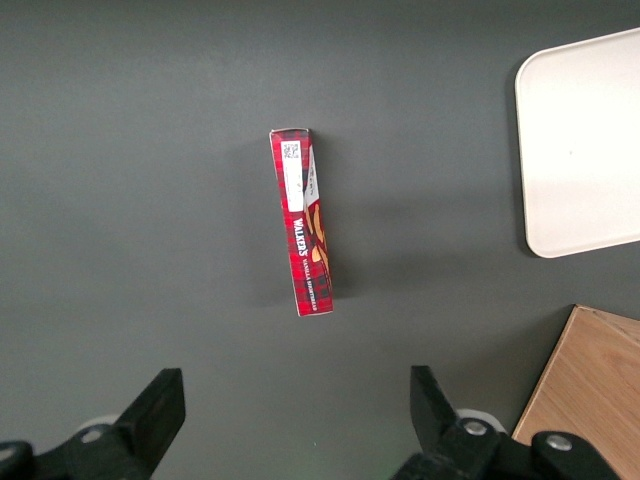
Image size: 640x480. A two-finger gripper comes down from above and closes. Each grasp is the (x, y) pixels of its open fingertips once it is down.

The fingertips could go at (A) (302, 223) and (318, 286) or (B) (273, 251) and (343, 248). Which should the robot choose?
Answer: B

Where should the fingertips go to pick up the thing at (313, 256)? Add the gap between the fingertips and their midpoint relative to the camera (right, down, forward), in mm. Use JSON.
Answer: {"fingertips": [[279, 226], [322, 221]], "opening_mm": 50, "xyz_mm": [-26, -24, 447]}

